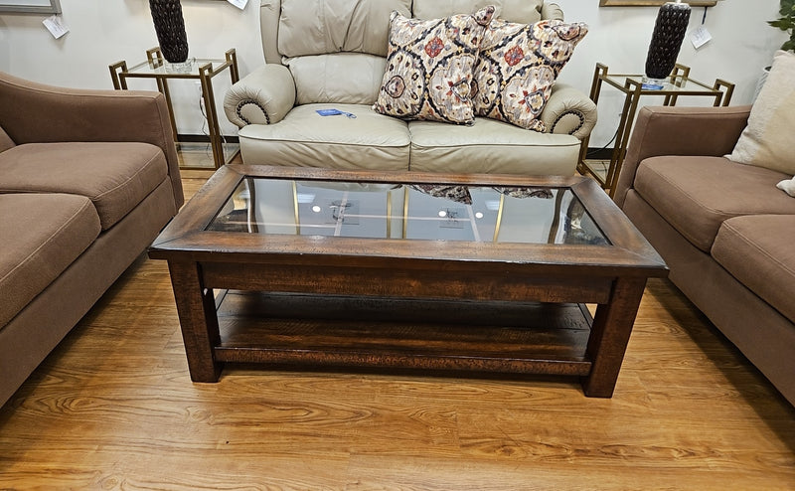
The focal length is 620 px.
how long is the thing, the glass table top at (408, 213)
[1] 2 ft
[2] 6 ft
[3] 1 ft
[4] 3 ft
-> 4
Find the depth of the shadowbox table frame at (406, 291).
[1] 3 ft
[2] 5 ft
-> 2
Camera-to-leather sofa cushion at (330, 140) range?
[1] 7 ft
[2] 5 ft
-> 1
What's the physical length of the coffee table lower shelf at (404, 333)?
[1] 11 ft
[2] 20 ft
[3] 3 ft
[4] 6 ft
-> 3
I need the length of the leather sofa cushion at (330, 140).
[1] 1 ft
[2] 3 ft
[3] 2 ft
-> 3
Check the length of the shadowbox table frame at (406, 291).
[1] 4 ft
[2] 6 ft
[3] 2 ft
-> 1
